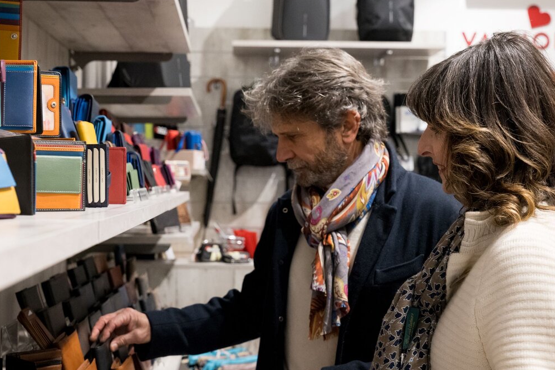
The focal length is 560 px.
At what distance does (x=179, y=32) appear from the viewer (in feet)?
6.40

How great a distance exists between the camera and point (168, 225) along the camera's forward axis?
2723mm

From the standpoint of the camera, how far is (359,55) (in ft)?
14.7

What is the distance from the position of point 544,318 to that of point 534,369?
0.08 m

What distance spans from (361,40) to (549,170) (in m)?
3.48

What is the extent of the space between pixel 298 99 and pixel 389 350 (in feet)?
2.68

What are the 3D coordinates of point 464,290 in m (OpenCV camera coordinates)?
(0.34, 0.19, 1.01)

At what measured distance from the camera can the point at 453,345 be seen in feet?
3.36

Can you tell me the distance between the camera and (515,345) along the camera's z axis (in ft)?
2.78

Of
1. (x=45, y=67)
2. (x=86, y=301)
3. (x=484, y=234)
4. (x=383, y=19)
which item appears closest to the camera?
(x=484, y=234)

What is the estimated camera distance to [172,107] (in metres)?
2.85

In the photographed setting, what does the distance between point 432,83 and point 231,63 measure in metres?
3.62

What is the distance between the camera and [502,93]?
1062 millimetres

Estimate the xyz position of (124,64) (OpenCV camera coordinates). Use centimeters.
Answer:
(-70, -56, 259)

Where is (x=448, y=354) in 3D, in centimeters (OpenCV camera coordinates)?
(32, 31, 104)

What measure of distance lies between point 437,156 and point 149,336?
1108 millimetres

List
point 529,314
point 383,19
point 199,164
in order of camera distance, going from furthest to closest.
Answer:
1. point 383,19
2. point 199,164
3. point 529,314

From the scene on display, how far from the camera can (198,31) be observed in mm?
4587

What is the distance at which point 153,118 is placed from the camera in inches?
131

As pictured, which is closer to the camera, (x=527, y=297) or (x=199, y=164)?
(x=527, y=297)

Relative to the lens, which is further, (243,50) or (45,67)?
(243,50)

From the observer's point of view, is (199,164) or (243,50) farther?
(243,50)

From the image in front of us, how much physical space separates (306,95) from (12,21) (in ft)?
2.90
